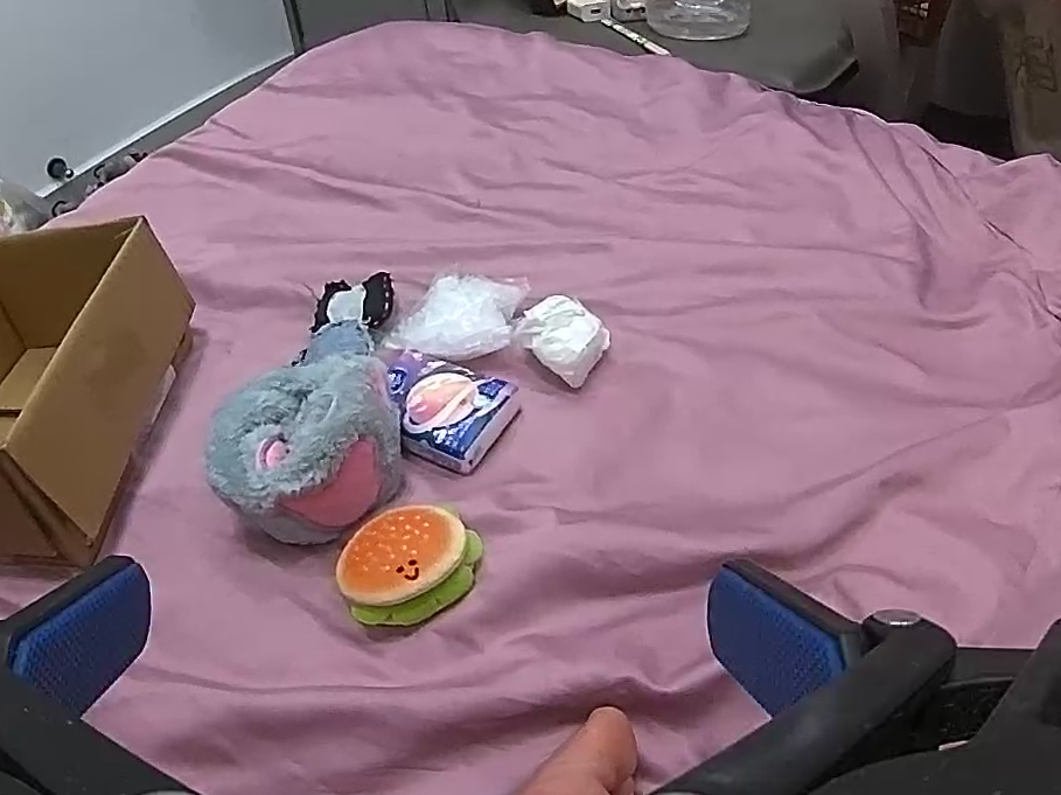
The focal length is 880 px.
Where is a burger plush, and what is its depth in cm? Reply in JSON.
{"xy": [407, 565], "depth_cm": 35.9}
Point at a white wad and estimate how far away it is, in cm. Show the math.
Position in the image: (565, 337)
Endpoints: (529, 308), (596, 362)
Size in pixels = √((596 - 529)² + (362 - 308)²) = 86 px
Real size ≈ 4.5 cm
Distance = focal length × real size / size in pixels = 880 × 4.5 / 86 = 46.0 cm
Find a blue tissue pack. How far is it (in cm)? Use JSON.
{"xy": [460, 413], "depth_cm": 43.5}
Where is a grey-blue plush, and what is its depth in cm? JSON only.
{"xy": [302, 454], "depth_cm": 37.7}
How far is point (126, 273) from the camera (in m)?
0.485
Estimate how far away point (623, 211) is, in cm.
58.5
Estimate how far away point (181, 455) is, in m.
0.481
